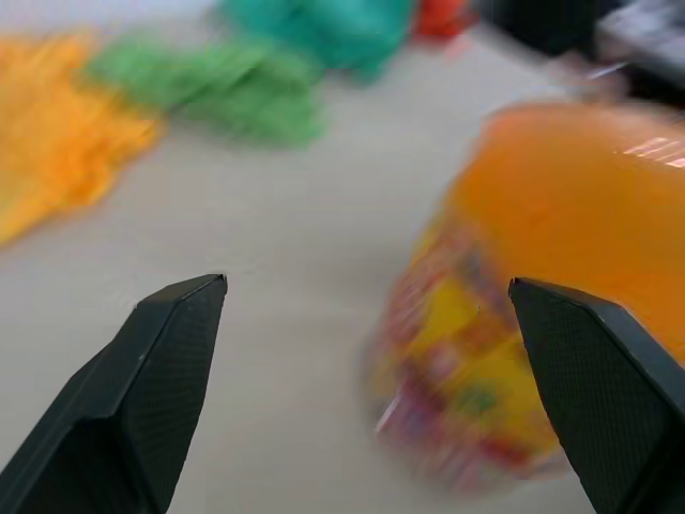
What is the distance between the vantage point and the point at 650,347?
0.066 m

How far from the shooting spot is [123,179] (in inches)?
13.28

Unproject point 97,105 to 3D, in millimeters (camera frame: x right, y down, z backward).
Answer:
(-192, -120, -330)

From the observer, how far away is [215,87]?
0.371m

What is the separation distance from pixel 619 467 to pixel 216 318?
80mm

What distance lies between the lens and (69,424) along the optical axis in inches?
2.12

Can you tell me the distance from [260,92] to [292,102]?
33 mm

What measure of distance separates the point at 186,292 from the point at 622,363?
75 millimetres

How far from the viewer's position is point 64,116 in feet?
1.070

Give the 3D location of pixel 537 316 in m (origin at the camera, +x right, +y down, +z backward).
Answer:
(0.043, 0.013, -0.092)

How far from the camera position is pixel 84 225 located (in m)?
0.305

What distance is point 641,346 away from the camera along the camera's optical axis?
66mm

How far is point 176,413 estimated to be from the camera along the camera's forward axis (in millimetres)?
71

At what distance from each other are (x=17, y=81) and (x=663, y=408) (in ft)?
1.426

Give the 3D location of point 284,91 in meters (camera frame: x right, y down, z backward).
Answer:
(-0.056, -0.162, -0.413)

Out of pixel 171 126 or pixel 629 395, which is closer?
pixel 629 395

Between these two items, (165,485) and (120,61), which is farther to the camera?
(120,61)

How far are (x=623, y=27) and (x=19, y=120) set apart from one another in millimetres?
1145

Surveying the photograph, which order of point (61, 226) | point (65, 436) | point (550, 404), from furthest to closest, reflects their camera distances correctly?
point (61, 226) > point (550, 404) > point (65, 436)

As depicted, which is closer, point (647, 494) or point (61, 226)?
point (647, 494)

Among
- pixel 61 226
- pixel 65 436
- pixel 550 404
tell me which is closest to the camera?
pixel 65 436

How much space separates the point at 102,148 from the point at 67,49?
99 millimetres

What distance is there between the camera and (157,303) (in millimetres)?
74
